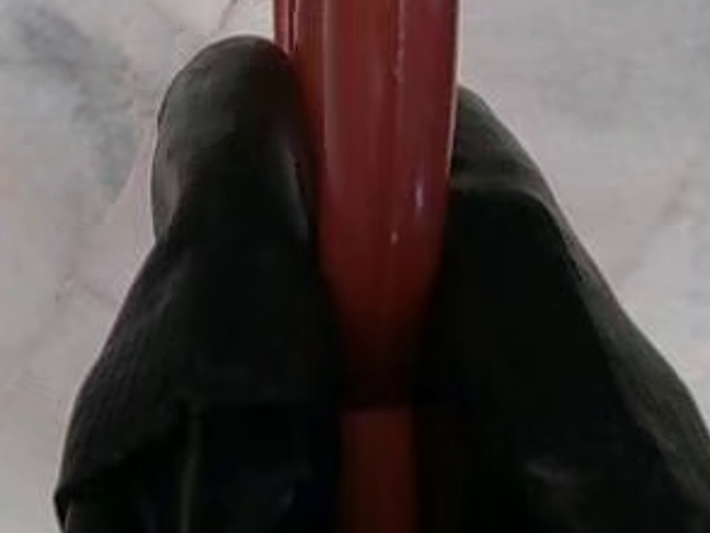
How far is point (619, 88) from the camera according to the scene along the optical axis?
688 millimetres

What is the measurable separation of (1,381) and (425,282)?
0.63 meters

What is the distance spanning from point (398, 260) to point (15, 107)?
2.108 ft

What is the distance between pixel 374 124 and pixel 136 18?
63.9 centimetres

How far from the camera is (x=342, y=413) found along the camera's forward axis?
2.57 inches

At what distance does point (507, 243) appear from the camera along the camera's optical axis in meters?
0.07

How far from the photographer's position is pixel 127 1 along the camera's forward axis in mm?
662

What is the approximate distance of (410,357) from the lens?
0.07 metres

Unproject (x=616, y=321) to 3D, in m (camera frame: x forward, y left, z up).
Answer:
(0.064, -0.016, -0.003)

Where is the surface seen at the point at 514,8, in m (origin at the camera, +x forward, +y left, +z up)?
(0.686, -0.109, 0.177)

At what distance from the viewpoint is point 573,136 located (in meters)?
0.69

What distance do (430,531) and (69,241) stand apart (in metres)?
0.62

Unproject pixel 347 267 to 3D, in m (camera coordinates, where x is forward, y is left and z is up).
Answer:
(0.065, 0.001, 0.000)

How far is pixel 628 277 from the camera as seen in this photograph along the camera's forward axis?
681 mm

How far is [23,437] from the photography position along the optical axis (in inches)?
25.21

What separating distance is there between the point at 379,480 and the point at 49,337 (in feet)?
2.02

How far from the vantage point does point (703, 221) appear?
2.258 feet
